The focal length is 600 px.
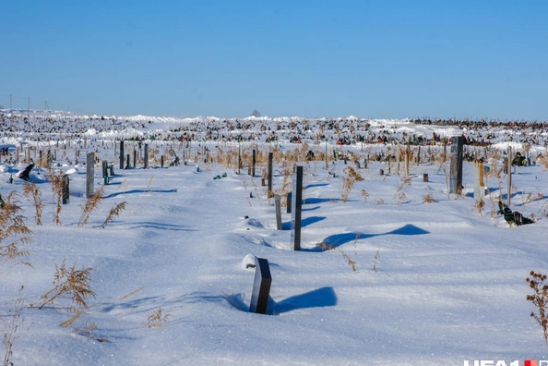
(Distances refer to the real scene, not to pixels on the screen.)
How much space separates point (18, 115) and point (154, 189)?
52.7 metres

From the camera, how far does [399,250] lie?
20.9 feet

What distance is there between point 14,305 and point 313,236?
13.8ft

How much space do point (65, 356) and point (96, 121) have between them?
57891mm

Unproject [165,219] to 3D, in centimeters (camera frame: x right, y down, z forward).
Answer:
(-156, 52, 866)

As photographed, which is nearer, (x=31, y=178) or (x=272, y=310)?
(x=272, y=310)

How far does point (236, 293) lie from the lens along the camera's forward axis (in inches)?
178

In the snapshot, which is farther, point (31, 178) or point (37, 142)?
point (37, 142)

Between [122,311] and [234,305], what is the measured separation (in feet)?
2.62

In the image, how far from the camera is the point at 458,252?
6.12m

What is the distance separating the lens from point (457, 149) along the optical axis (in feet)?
38.6

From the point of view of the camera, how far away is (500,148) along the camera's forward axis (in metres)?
31.7

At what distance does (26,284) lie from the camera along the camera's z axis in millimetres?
4524

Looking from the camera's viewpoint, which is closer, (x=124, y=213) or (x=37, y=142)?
(x=124, y=213)

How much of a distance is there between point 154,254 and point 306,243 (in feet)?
6.52

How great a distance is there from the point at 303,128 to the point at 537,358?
45.1 meters

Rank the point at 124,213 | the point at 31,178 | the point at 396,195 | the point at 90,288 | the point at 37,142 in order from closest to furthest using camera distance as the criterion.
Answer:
the point at 90,288 < the point at 124,213 < the point at 396,195 < the point at 31,178 < the point at 37,142

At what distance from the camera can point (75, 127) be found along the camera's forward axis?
53144mm

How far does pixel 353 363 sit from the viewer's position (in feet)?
10.2

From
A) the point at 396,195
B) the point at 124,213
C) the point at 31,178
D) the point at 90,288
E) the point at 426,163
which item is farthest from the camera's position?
the point at 426,163

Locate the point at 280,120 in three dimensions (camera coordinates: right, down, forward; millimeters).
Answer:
(654, -5867, 56748)

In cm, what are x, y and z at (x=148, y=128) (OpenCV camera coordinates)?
(-1117, -479, 5349)

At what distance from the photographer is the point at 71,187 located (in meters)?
13.5
